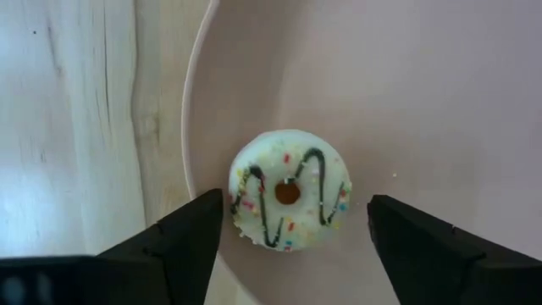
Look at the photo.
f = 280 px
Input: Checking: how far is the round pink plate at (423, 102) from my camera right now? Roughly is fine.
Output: 4 inches
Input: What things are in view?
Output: A white donut with sprinkles, a pale pink plate, a light wooden surface and black gripper fingers are in view.
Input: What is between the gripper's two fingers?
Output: A white donut with sprinkles
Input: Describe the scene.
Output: A white donut with dark zigzag icing and colorful sprinkles sits near the edge of a pale pink plate. The plate rests on a light wooden surface. Two black gripper fingers reach in from the bottom of the picture, on either side of the donut.
